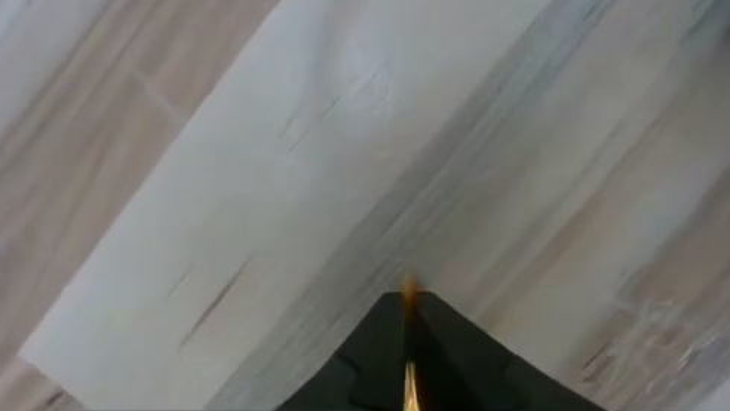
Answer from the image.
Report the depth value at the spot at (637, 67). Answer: Around 75 millimetres.
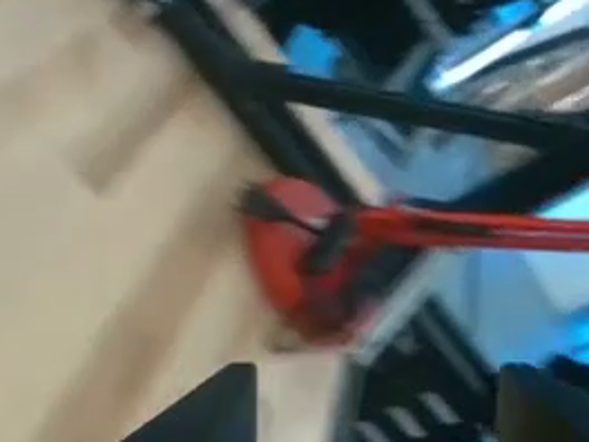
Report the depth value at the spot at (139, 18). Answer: Around 595 millimetres.
